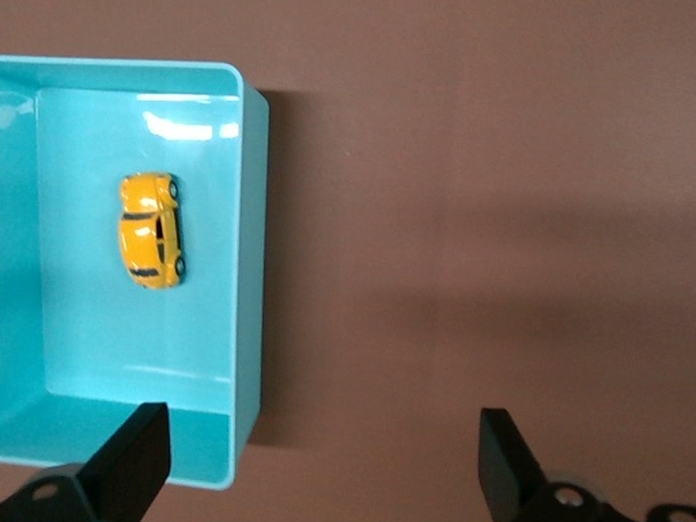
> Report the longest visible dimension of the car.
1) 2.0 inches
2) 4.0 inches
2
